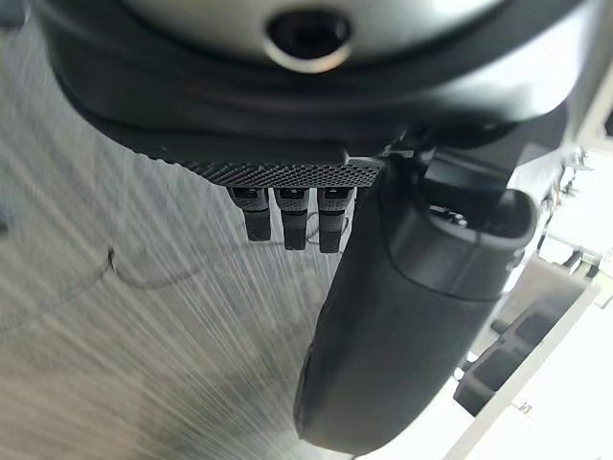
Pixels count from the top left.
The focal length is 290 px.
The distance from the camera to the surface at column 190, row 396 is 0.854 m.
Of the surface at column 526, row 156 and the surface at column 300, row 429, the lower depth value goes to the surface at column 526, row 156.
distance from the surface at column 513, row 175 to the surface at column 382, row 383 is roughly 0.062 m
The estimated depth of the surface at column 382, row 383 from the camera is 0.082 m.
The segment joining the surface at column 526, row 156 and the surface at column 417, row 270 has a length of 0.031 m.
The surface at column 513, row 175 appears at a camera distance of 0.060 m.
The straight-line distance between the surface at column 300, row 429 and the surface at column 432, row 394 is 0.050 m.
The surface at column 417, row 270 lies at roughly 0.064 m from the camera.
